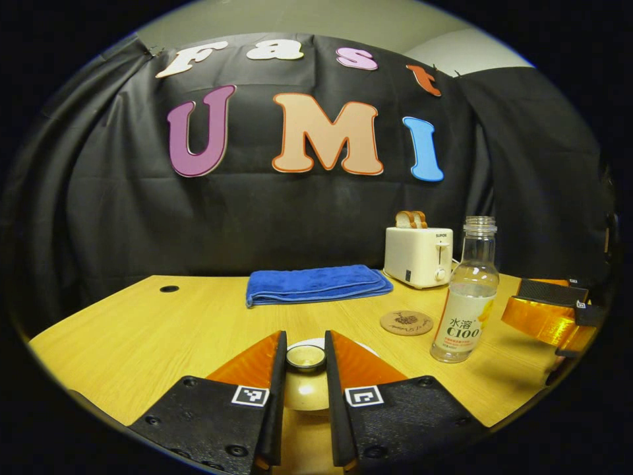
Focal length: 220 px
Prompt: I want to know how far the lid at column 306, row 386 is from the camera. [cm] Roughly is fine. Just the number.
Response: 9

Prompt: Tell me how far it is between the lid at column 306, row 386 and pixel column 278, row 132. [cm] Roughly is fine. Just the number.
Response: 63

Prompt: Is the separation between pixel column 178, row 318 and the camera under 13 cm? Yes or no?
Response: No

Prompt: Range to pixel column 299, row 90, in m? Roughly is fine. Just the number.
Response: 0.53

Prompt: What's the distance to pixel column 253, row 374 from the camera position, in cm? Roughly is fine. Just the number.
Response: 8

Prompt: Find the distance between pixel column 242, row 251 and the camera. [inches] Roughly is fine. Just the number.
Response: 23

